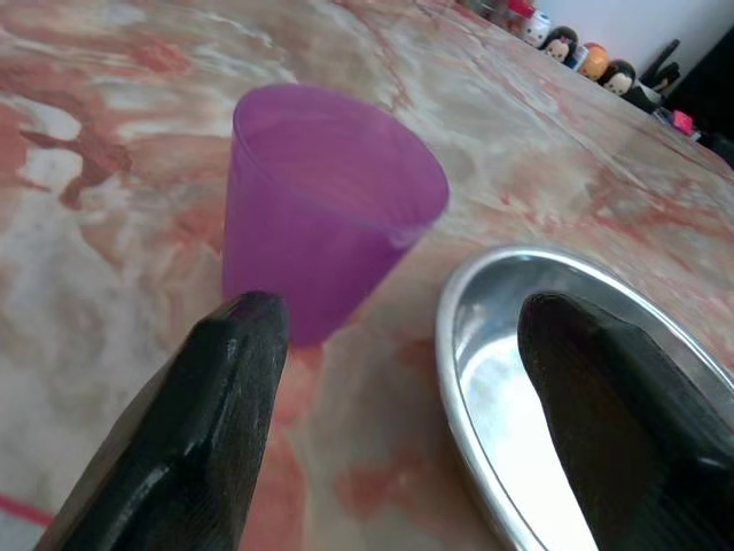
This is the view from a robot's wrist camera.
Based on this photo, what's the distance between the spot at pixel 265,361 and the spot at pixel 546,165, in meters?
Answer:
My estimate is 0.427 meters.
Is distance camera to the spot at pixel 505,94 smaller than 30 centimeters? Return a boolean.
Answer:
False
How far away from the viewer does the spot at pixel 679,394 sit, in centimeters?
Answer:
Maybe 6.4 centimeters.
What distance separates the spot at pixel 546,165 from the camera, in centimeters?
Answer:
Estimated at 44.5 centimeters.
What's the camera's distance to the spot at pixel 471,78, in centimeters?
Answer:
Roughly 53.3 centimeters.
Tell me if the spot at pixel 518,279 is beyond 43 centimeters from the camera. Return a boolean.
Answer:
False
